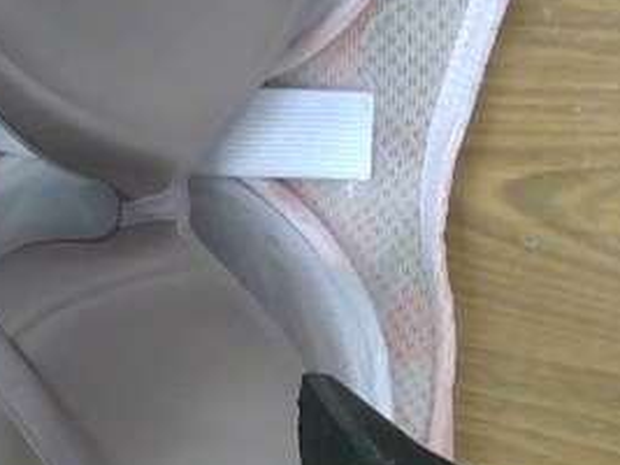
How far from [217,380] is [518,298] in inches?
3.17

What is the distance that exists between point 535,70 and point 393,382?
83 millimetres

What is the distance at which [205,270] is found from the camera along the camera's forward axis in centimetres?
22.5

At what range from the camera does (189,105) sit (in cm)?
21.3

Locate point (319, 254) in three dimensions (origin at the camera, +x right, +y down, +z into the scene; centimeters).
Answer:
(0.2, 0.6, 23.5)

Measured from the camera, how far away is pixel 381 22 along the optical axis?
0.705ft

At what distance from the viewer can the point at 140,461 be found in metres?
0.231

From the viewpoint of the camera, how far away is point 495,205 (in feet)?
0.786

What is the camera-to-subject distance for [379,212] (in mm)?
235

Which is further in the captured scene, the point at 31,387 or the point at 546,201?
the point at 546,201

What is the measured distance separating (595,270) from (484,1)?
74 mm

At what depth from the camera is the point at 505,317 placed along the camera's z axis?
24.8 cm

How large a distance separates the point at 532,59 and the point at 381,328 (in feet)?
0.243

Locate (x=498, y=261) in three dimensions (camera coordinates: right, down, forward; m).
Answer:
(0.047, 0.008, 0.244)

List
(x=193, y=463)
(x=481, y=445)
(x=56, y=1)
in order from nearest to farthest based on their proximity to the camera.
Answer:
(x=56, y=1), (x=193, y=463), (x=481, y=445)

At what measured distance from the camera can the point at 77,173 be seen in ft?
0.760

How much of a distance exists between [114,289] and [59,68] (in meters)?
0.056

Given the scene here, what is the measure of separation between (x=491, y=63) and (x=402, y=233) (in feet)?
0.149

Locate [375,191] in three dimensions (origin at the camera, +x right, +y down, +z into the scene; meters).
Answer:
(0.015, -0.010, 0.234)

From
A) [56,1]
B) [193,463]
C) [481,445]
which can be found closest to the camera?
[56,1]

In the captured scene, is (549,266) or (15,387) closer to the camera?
(15,387)

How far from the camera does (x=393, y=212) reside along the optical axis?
234 mm
